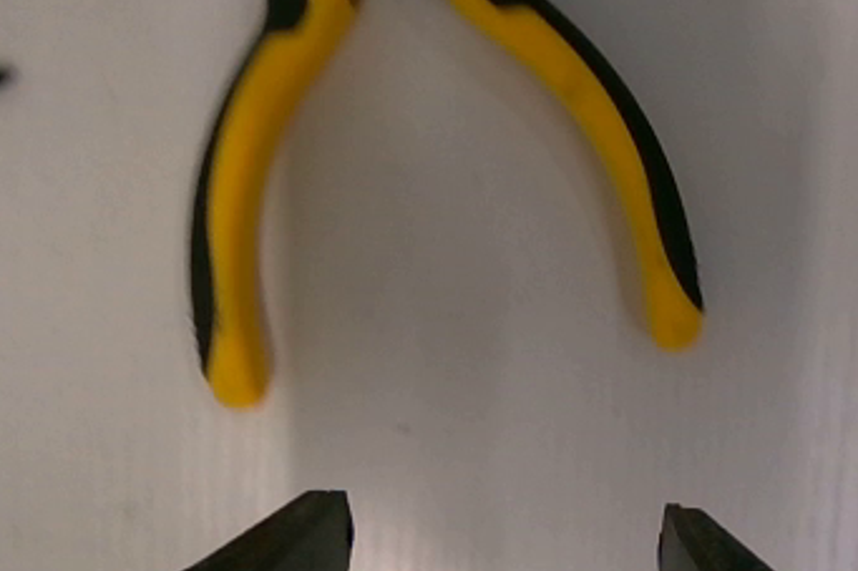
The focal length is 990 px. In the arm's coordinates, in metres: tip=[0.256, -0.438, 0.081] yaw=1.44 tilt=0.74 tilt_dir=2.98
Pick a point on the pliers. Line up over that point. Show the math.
Pliers: pixel (562, 69)
Where the gripper would land: (500, 453)
Offset right in the picture ≈ 0.011 m
Offset up in the picture ≈ 0.076 m
Picture right, in the arm's axes = (cos(yaw), sin(yaw)) = (cos(1.44), sin(1.44)) = (0.130, 0.991)
Picture up, in the arm's axes = (-sin(yaw), cos(yaw)) = (-0.991, 0.130)
Move = offset right × picture right + offset up × picture up = 0.011 × (0.130, 0.991) + 0.076 × (-0.991, 0.130) = (-0.074, 0.021) m
New position = tip + move = (0.256, -0.438) + (-0.074, 0.021) = (0.182, -0.417) m
Length of the move = √((-0.074)² + 0.021²) = 0.077 m
Lined up before moving (within 0.02 m)? 0.077 ≥ 0.02, so no
